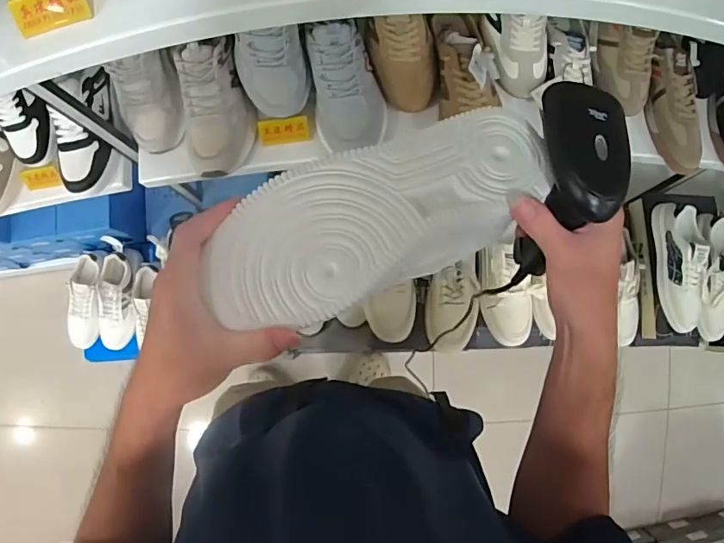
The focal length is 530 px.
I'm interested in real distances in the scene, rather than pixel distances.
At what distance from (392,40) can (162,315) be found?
0.531m

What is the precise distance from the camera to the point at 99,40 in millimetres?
383

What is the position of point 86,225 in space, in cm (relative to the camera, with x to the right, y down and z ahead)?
(-64.6, -12.7, 114.6)

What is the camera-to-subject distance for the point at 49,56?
39.2cm

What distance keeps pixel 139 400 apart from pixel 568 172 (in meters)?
0.331

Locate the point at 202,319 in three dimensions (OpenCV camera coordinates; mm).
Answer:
(-106, 31, 341)

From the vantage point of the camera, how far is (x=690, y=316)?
101.7cm

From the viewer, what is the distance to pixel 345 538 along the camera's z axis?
0.885ft

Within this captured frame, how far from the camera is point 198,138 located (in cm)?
72.3

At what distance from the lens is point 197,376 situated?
33.8cm

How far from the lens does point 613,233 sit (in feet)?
1.169

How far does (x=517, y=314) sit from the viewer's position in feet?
3.269

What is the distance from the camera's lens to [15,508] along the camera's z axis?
145.7 cm

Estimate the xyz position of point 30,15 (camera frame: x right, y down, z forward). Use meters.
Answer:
(-0.269, -0.243, 0.366)

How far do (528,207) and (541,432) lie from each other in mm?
194
